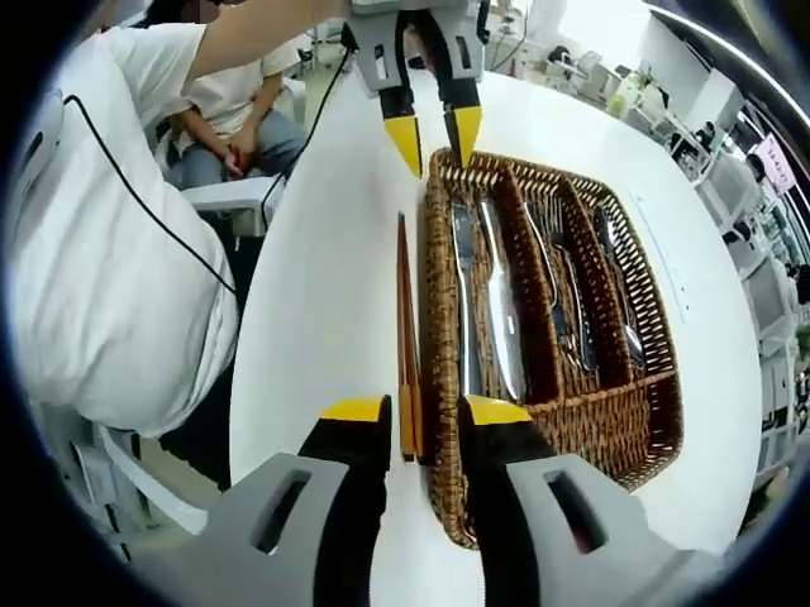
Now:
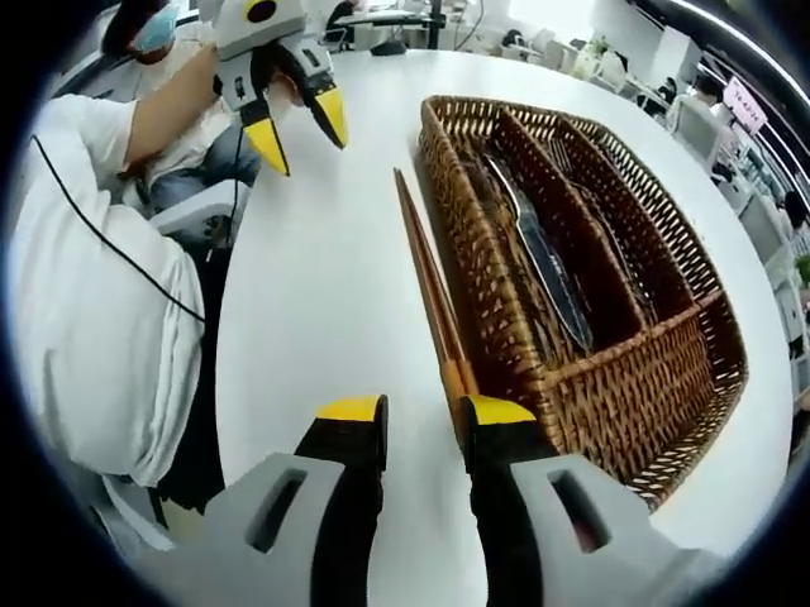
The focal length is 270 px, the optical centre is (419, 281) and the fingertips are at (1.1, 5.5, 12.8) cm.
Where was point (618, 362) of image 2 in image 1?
[544, 414]
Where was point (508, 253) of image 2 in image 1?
[473, 307]
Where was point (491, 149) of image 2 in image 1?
[492, 200]
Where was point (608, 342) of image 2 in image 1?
[535, 397]
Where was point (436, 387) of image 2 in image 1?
[394, 403]
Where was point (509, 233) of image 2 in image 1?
[480, 290]
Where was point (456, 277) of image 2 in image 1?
[427, 321]
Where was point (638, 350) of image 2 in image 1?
[568, 409]
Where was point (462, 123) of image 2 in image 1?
[468, 173]
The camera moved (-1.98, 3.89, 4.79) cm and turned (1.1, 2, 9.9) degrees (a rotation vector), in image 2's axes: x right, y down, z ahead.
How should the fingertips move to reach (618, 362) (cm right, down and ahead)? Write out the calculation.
In image 1: (544, 414)
Lens distortion: too large to triangulate
Depth: about 13.8 cm
Right of the camera: about 13.3 cm
Down from the camera: about 5.4 cm
From the fingertips = (right, down, depth) - fingertips = (13.3, 5.4, 13.8) - (1.1, 5.5, 12.8) = (12.2, -0.1, 1.0) cm
Is that point where the fingertips would close? no
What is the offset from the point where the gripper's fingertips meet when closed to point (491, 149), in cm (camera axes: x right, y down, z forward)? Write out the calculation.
In image 1: (492, 200)
Lens distortion: too large to triangulate
Depth: about 24.6 cm
Right of the camera: about 7.4 cm
Down from the camera: about -13.5 cm
From the fingertips = (right, down, depth) - fingertips = (7.4, -13.5, 24.6) - (1.1, 5.5, 12.8) = (6.3, -19.0, 11.8) cm
Is that point where the fingertips would close? no
